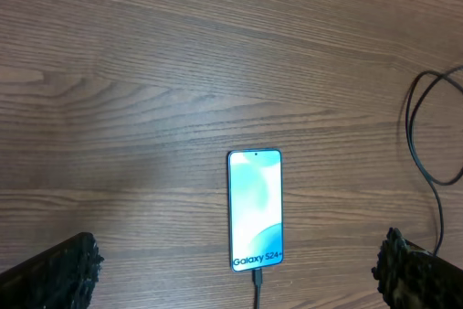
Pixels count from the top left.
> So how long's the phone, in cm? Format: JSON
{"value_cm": 15.7}
